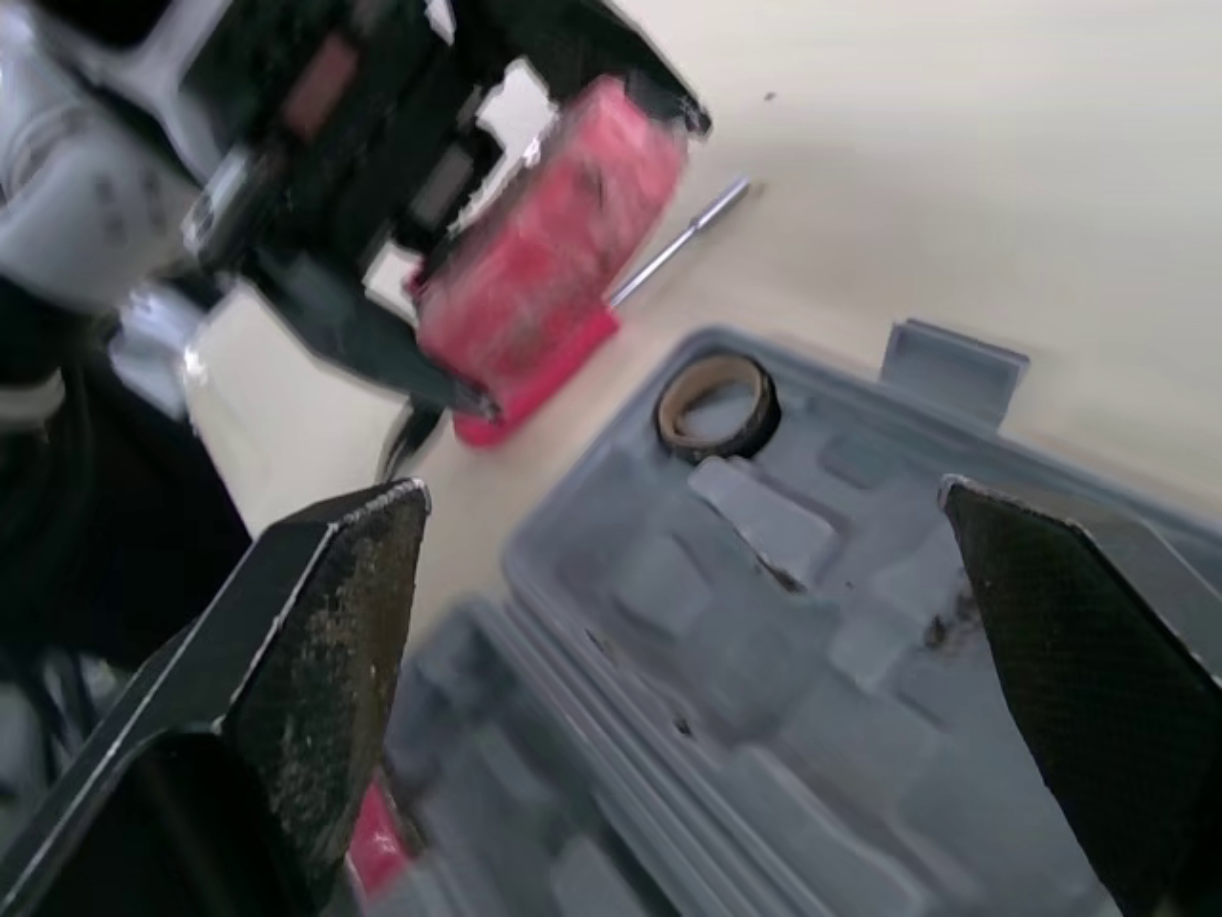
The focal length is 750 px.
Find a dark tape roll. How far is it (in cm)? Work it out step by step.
Position in the image: (718, 371)
Edges: (656, 417), (775, 397)
Size in pixels = √((775 − 656)² + (417 − 397)²) = 121 px
Actual size ≈ 4.2 cm
Depth = focal length × actual size / size in pixels = 750 × 4.2 / 121 = 26.0 cm
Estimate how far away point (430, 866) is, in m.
0.21
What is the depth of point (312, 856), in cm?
6.3
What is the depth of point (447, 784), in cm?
22.5
